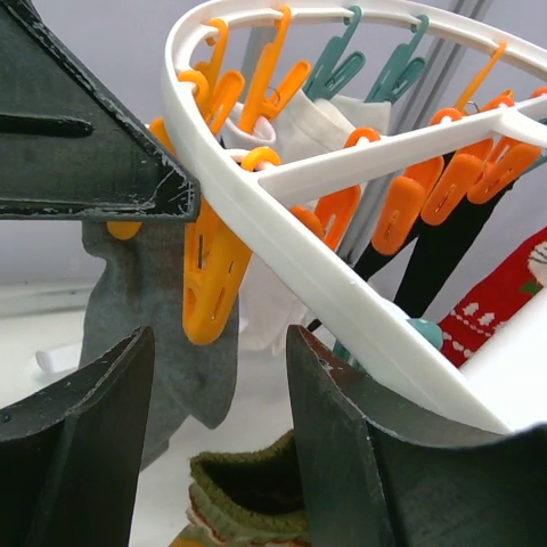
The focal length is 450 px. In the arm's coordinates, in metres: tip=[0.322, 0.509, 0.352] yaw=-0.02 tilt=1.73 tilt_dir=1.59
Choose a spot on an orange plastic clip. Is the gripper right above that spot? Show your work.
Orange plastic clip: at (250, 114)
Where the gripper would land: (218, 348)
Gap right in the picture ~ 0.007 m
Gap up in the picture ~ 0.129 m
Picture right, in the arm's axes = (cos(yaw), sin(yaw)) = (cos(-0.02), sin(-0.02)) = (1.000, -0.020)
Picture up, in the arm's axes = (-sin(yaw), cos(yaw)) = (0.020, 1.000)
Move = gap right * picture right + gap up * picture up = 0.007 * (1.000, -0.020) + 0.129 * (0.020, 1.000) = (0.010, 0.129) m
Target = tip + move = (0.322, 0.509) + (0.010, 0.129) = (0.332, 0.638) m
Length of the move = sqrt(0.010**2 + 0.129**2) = 0.129 m
Lined up (within 0.02 m)? 0.129 >= 0.02, so no
